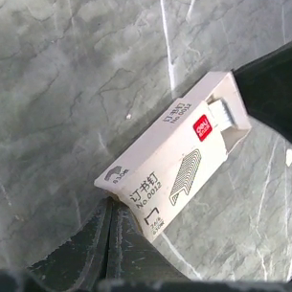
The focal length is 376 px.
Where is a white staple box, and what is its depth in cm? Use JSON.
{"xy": [175, 154], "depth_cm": 14.3}
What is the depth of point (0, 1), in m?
0.12
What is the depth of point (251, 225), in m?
0.20
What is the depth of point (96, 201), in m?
0.15
